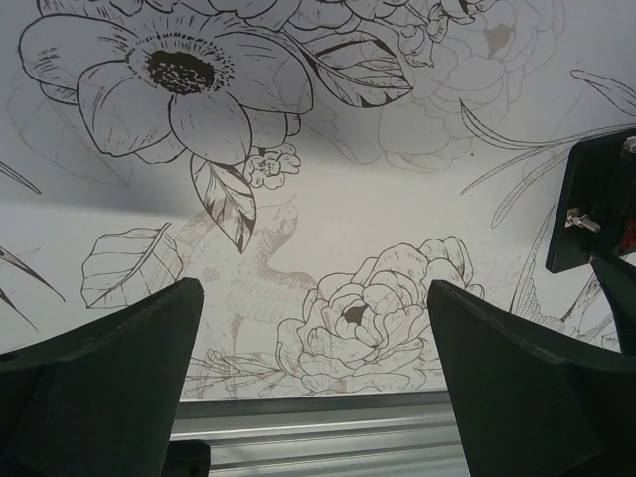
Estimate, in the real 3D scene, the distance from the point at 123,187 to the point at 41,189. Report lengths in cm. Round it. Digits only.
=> 3
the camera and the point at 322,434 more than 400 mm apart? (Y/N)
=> N
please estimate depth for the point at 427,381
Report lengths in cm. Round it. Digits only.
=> 28
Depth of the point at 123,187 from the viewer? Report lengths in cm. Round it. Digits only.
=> 16
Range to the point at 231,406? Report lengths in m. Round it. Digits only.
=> 0.25
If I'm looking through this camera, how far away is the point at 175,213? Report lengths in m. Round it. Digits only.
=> 0.17
